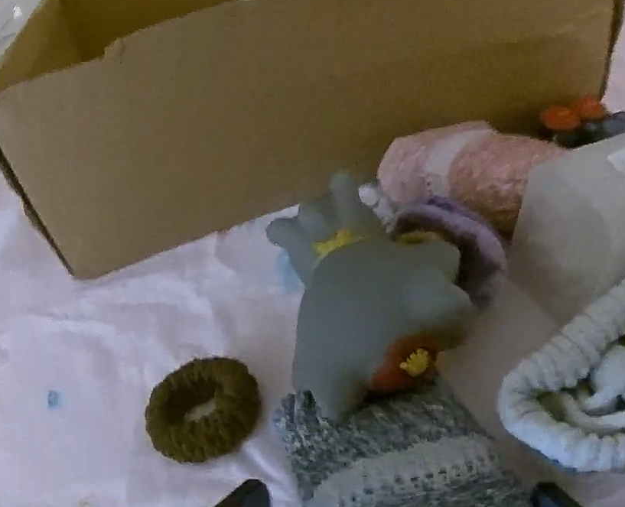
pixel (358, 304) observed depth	0.15 meters
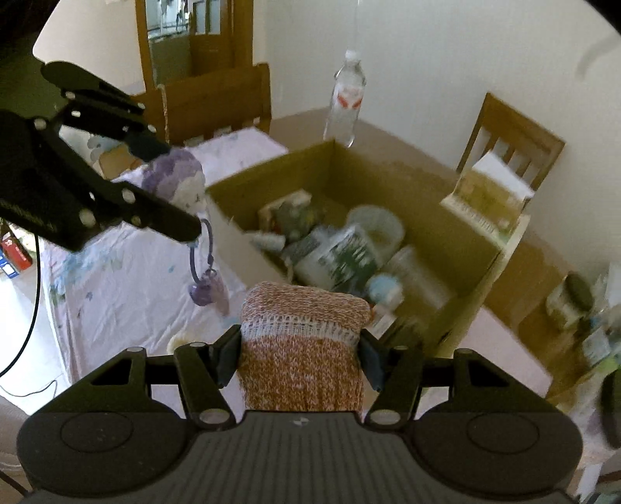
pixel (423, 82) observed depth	1.06 meters
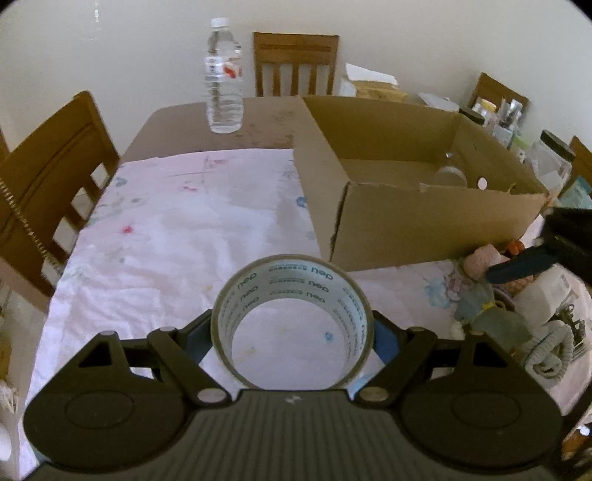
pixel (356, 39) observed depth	1.01 meters
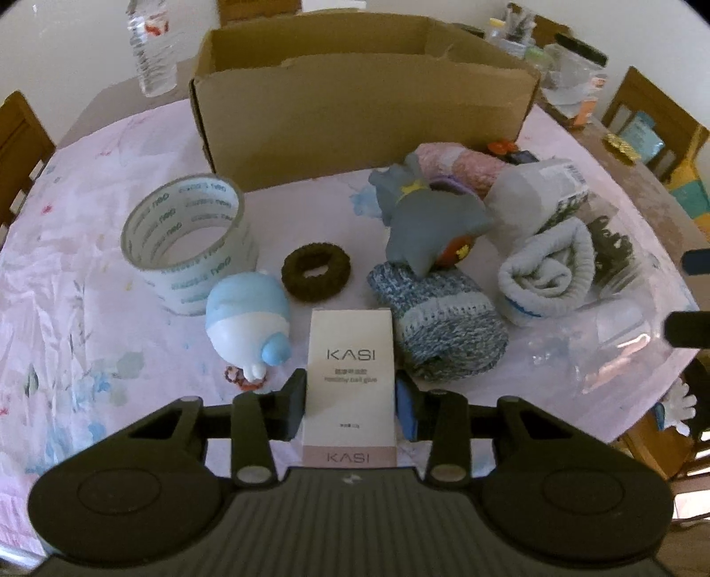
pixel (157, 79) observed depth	0.37 meters
